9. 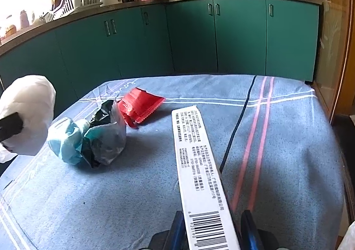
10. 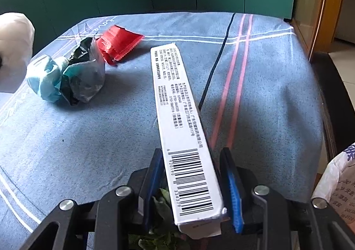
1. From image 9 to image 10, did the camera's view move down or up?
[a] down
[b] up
a
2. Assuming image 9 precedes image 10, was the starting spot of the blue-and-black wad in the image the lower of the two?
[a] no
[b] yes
b
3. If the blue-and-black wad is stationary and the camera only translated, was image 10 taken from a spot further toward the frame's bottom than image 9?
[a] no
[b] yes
b
